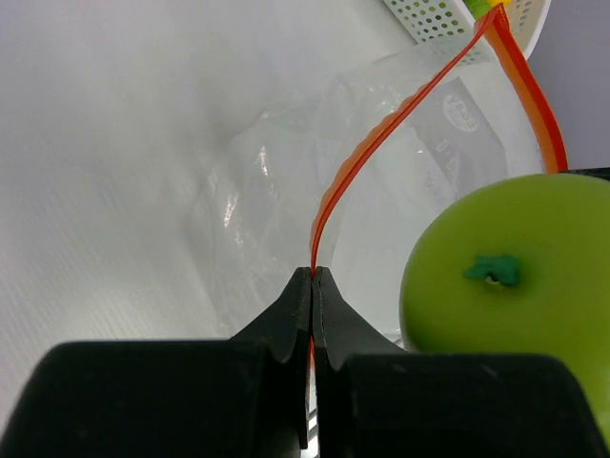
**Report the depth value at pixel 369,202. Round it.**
approximately 16 inches

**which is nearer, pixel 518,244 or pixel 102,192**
pixel 518,244

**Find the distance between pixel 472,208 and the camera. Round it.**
approximately 4 inches

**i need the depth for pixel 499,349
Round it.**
approximately 3 inches

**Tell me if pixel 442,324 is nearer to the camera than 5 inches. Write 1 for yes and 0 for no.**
1

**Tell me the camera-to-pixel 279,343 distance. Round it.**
approximately 3 inches

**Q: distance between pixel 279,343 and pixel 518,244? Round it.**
approximately 2 inches

